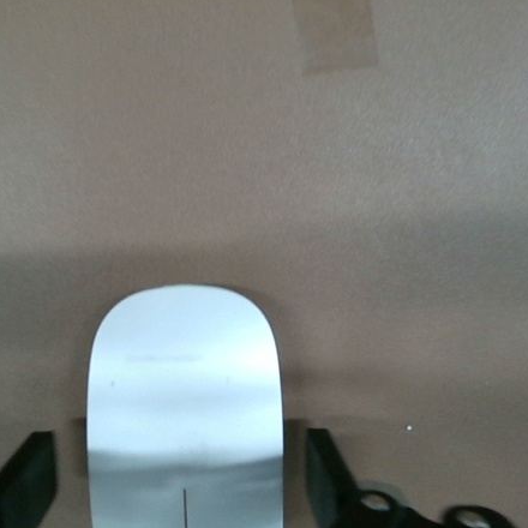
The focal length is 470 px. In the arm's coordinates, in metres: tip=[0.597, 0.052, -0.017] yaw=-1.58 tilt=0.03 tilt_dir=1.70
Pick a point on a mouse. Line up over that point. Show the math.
Mouse: pixel (184, 395)
Going straight down, the gripper lands at: (182, 442)
Gap right in the picture ≈ 0.003 m
Gap up in the picture ≈ 0.027 m
Picture right, in the arm's axes = (cos(yaw), sin(yaw)) = (cos(-1.58), sin(-1.58)) = (-0.009, -1.000)
Picture up, in the arm's axes = (-sin(yaw), cos(yaw)) = (1.000, -0.009)
Move = gap right × picture right + gap up × picture up = 0.003 × (-0.009, -1.000) + 0.027 × (1.000, -0.009) = (0.027, -0.003) m
Target = tip + move = (0.597, 0.052) + (0.027, -0.003) = (0.624, 0.049) m
Length of the move = √(0.027² + (-0.003)²) = 0.027 m
Lined up before the move (within 0.02 m)? 0.027 ≥ 0.02, so no
